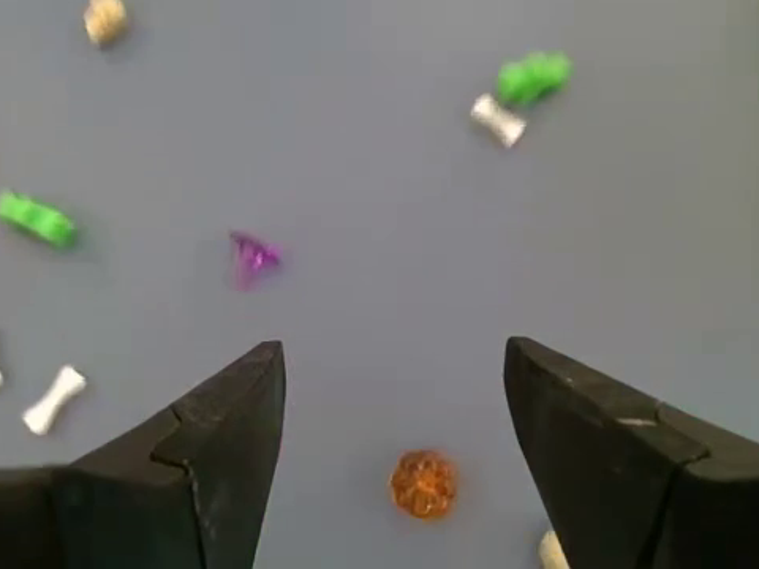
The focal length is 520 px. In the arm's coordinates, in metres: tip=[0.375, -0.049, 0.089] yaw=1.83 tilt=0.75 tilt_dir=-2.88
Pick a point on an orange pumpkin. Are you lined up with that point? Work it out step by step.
Orange pumpkin: at (424, 484)
Spot straight below the gripper: (373, 424)
Error right in the picture ≈ 0.017 m
Error up in the picture ≈ -0.021 m
Picture right, in the arm's axes = (cos(yaw), sin(yaw)) = (cos(1.83), sin(1.83)) = (-0.256, 0.967)
Picture up, in the arm's axes = (-sin(yaw), cos(yaw)) = (-0.967, -0.256)
Move = error right · picture right + error up · picture up = 0.017 · (-0.256, 0.967) + (-0.021) · (-0.967, -0.256) = (0.016, 0.022) m
Target = tip + move = (0.375, -0.049) + (0.016, 0.022) = (0.391, -0.027) m
Distance to move = √(0.016² + 0.022²) = 0.027 m
Lined up (within 0.02 m)? 0.027 ≥ 0.02, so no
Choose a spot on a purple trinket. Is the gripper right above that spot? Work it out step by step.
Purple trinket: at (253, 258)
Spot straight below the gripper: (373, 424)
Error right in the picture ≈ -0.048 m
Error up in the picture ≈ 0.064 m
Picture right, in the arm's axes = (cos(yaw), sin(yaw)) = (cos(1.83), sin(1.83)) = (-0.256, 0.967)
Picture up, in the arm's axes = (-sin(yaw), cos(yaw)) = (-0.967, -0.256)
Move = error right · picture right + error up · picture up = -0.048 · (-0.256, 0.967) + 0.064 · (-0.967, -0.256) = (-0.050, -0.063) m
Target = tip + move = (0.375, -0.049) + (-0.050, -0.063) = (0.325, -0.112) m
Distance to move = √((-0.050)² + (-0.063)²) = 0.080 m
Lined up (within 0.02 m)? 0.080 ≥ 0.02, so no
